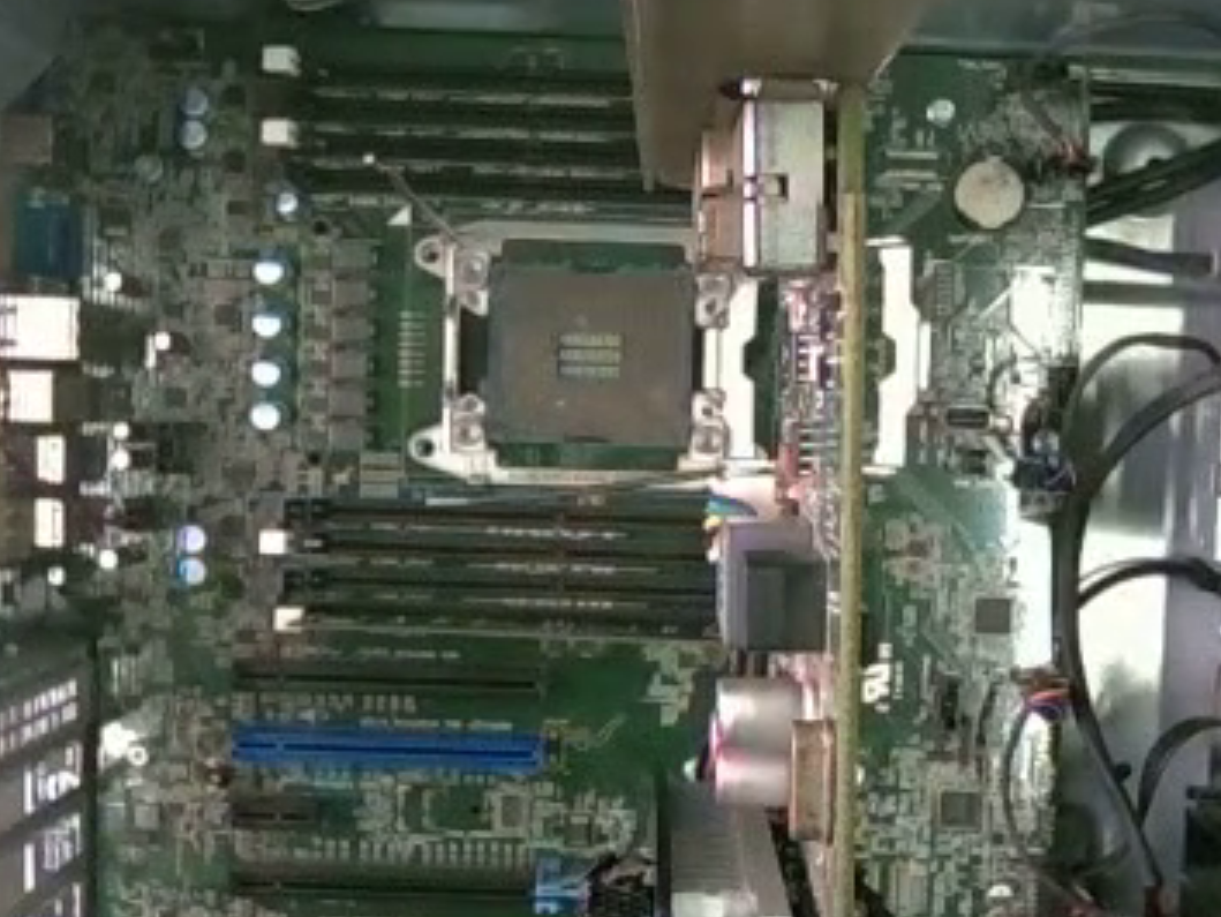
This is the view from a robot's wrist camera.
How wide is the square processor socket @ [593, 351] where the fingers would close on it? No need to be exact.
The physical width of the square processor socket @ [593, 351] comes out to 59 mm.
